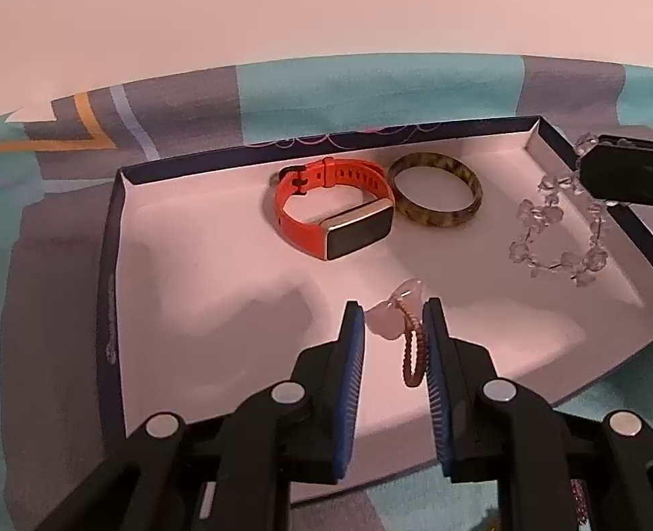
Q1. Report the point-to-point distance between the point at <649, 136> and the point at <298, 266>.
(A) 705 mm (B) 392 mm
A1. B

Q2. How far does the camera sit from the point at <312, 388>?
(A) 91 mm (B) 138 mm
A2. A

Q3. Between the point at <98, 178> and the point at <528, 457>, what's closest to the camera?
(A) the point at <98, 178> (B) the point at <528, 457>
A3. B

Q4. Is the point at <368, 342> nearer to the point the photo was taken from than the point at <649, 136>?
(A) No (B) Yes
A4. B

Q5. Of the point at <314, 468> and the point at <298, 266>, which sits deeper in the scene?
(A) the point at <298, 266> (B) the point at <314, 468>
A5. A

